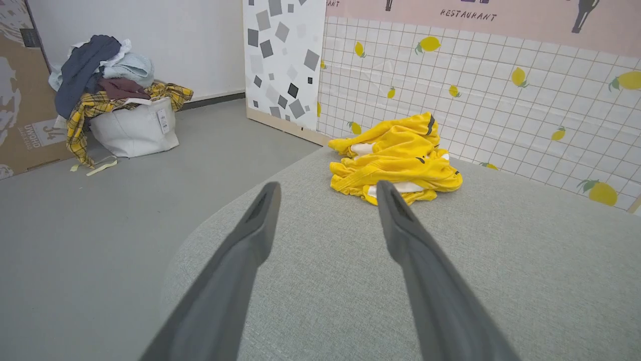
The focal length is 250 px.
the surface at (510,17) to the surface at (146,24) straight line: 160.8 cm
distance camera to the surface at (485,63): 80.3 cm
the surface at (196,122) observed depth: 148.9 cm
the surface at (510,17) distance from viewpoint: 72.3 cm
